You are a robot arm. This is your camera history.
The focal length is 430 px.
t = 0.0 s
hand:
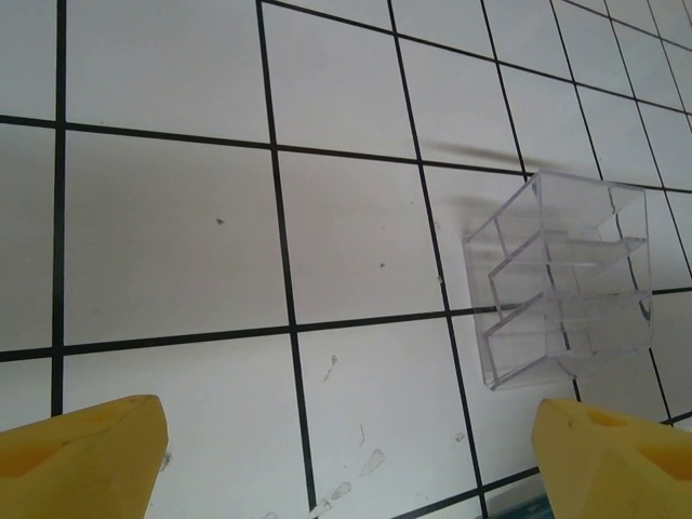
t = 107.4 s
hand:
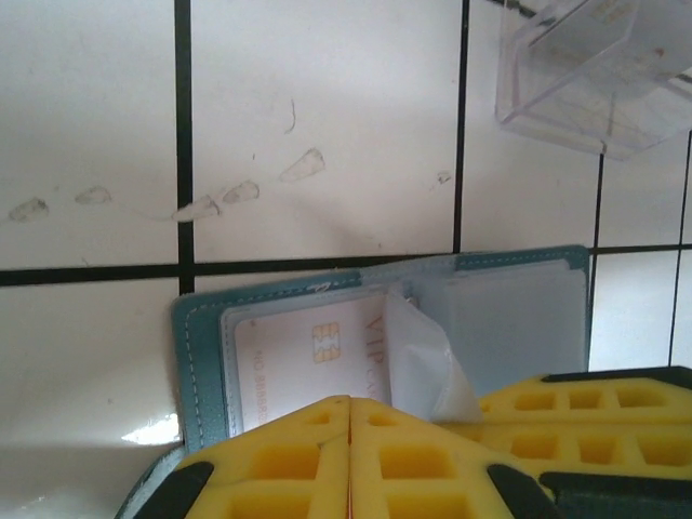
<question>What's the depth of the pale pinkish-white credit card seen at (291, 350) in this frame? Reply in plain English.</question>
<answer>Close to 0.129 m.</answer>
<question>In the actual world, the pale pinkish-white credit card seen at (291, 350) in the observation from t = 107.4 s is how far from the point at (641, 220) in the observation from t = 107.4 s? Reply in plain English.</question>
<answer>My estimate is 0.221 m.</answer>
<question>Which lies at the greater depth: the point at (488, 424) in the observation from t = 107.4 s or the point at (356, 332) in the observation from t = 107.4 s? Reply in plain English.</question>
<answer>The point at (356, 332) in the observation from t = 107.4 s is the more distant one.</answer>
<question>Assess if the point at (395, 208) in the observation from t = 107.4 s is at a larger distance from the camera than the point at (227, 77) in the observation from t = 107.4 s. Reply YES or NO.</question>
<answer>YES</answer>
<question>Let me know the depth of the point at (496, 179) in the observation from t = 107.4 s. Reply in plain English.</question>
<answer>0.173 m.</answer>
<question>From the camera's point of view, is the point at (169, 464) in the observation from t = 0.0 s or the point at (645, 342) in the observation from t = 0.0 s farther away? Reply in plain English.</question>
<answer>The point at (645, 342) in the observation from t = 0.0 s is more distant.</answer>
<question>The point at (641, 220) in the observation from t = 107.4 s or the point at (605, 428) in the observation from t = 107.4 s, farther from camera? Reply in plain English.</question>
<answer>The point at (641, 220) in the observation from t = 107.4 s is the more distant one.</answer>
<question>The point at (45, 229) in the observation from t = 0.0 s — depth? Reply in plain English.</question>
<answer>About 0.177 m from the camera.</answer>
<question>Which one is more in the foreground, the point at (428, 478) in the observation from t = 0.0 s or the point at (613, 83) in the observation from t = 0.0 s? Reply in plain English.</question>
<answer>It looks like the point at (428, 478) in the observation from t = 0.0 s is nearer.</answer>
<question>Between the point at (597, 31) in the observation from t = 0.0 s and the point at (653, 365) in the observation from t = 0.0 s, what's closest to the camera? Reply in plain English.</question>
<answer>The nearer one is the point at (653, 365) in the observation from t = 0.0 s.</answer>
